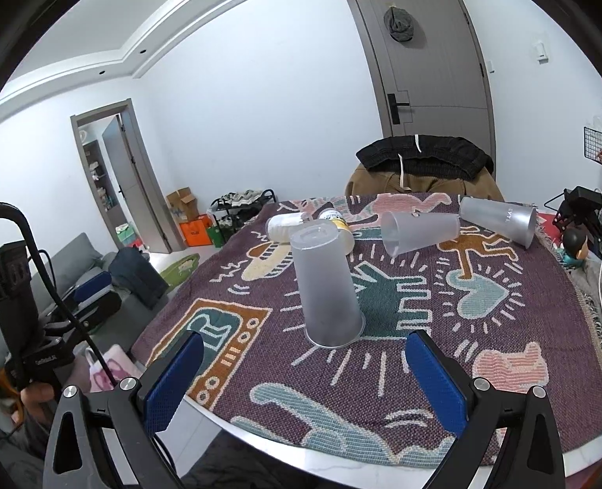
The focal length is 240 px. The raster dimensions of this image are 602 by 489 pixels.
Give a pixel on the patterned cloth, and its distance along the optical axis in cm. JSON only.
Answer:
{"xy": [476, 319], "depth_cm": 25.6}

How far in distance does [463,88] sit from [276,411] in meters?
2.00

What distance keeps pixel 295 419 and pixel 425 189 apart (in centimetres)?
79.4

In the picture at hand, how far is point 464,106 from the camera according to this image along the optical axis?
1231mm

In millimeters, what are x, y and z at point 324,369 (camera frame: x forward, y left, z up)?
(265, -28, -152)

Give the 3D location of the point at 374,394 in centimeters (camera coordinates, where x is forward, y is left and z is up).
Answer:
(21.8, -8.1, -16.2)

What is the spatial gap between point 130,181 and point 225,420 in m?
3.29

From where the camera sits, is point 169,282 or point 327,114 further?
point 169,282

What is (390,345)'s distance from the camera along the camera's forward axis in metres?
0.27

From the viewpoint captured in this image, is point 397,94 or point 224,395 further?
point 397,94

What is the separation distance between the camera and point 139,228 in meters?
2.96

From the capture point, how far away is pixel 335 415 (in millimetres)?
208

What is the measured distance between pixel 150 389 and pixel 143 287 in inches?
64.27

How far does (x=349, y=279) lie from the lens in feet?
0.90

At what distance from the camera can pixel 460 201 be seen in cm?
51.6

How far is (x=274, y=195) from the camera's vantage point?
2.21 metres

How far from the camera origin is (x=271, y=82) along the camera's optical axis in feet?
5.38

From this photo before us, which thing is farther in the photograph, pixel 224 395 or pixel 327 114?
pixel 327 114
